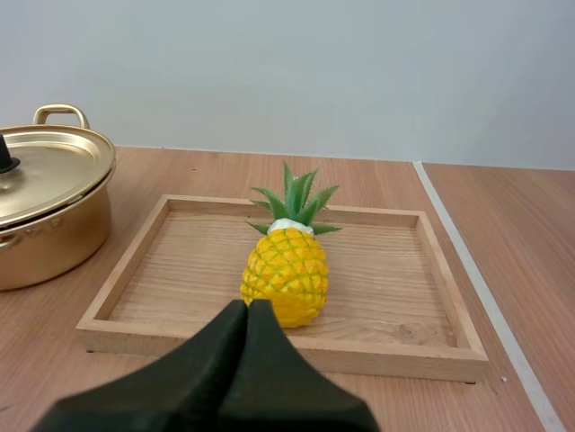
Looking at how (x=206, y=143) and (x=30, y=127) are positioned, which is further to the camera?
(x=206, y=143)

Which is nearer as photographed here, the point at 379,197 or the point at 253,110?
the point at 379,197

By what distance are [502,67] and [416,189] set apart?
17.2 cm

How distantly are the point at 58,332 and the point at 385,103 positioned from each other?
1.336 ft

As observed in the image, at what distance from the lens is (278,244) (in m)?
0.233

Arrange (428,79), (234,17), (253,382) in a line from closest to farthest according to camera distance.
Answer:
(253,382) < (234,17) < (428,79)

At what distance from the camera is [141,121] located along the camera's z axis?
462mm

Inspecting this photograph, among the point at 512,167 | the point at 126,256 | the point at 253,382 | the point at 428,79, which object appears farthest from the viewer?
the point at 512,167

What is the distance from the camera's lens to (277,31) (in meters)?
0.388

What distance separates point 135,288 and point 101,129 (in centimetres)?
30.0

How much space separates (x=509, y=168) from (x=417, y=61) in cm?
20.3

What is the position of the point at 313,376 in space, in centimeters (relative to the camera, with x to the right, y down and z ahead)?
(0.4, 3.0, 6.5)

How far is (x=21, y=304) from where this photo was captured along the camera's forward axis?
10.43 inches

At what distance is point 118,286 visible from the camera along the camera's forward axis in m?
0.259

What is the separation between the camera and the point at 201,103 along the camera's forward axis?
1.454 ft

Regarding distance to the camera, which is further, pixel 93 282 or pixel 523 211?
pixel 523 211

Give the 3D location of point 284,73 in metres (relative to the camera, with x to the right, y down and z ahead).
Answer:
(-0.007, -0.175, 0.415)

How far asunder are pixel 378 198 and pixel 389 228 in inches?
2.66

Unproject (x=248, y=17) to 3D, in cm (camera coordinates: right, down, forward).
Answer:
(-4.6, -22.2, 38.0)

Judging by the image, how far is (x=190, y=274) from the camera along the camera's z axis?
28.4cm

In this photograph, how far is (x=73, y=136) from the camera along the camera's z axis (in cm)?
33.0

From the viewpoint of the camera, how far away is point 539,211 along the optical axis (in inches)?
15.38

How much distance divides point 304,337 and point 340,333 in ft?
0.114
